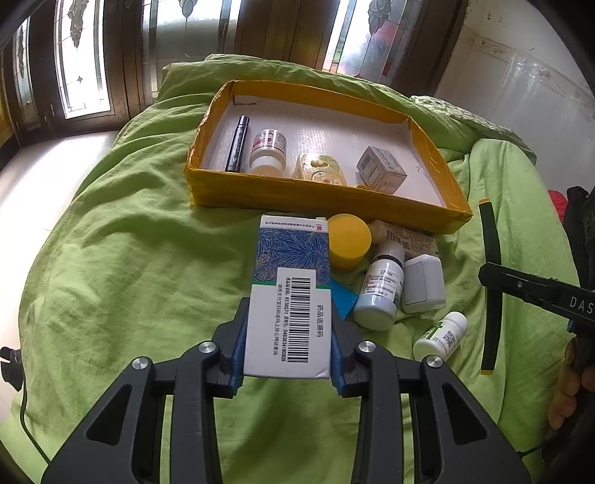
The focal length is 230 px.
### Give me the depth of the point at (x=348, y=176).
9.8 inches.

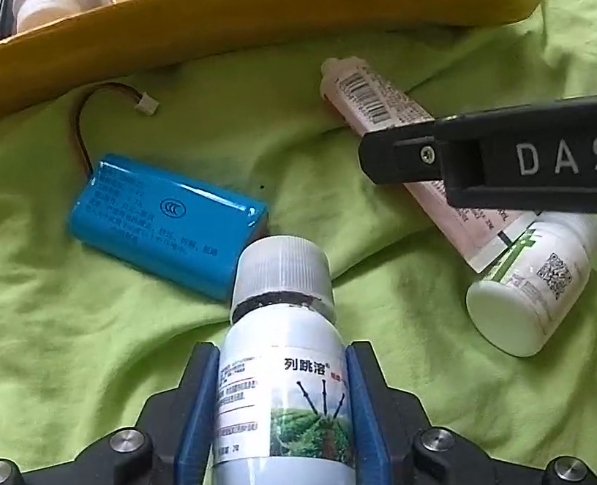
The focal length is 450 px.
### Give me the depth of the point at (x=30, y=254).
5.6 inches.

